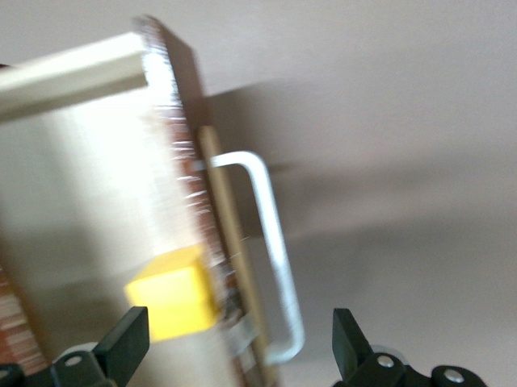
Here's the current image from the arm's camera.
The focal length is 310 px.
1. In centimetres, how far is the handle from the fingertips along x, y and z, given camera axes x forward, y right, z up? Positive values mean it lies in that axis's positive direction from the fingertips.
(7.1, 2.5, -5.6)
